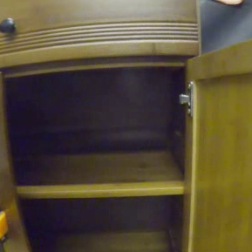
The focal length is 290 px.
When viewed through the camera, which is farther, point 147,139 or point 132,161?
point 147,139

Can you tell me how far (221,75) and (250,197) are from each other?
15.2 cm

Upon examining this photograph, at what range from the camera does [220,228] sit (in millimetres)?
304

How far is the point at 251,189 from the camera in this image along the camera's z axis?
0.767 feet

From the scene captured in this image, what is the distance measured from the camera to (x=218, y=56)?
291mm

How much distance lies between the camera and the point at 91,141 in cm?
78.5

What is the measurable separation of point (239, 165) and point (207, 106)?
4.43 inches

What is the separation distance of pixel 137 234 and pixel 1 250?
44.8 centimetres

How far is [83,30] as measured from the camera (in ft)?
1.29

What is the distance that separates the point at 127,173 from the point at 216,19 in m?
0.77

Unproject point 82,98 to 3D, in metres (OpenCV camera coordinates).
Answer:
(-0.122, -0.091, 0.774)

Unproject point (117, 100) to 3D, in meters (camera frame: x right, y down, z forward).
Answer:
(-0.025, -0.081, 0.775)

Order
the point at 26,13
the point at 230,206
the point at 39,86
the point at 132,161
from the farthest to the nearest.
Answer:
the point at 39,86, the point at 132,161, the point at 26,13, the point at 230,206

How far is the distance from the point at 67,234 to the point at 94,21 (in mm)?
671

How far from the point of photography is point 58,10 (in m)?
0.39

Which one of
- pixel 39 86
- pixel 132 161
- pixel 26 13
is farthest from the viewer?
pixel 39 86

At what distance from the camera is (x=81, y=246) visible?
0.70 metres

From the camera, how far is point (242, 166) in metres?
0.25

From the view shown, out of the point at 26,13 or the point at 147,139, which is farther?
the point at 147,139

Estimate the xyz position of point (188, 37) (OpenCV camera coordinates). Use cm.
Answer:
(8.8, -15.3, 39.2)

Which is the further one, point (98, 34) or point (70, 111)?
point (70, 111)

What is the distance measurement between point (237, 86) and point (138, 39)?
0.19 m

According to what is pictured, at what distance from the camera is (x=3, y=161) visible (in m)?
0.41
